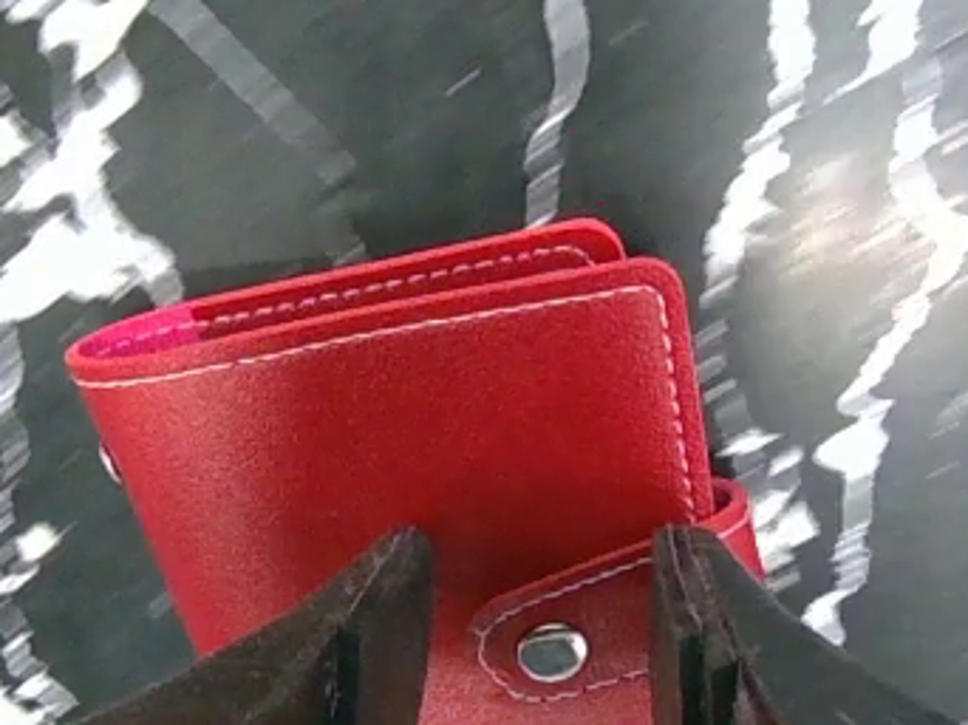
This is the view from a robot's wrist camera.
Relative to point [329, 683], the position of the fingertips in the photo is higher.
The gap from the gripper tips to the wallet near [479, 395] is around 2.4 centimetres.
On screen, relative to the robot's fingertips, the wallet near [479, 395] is higher.
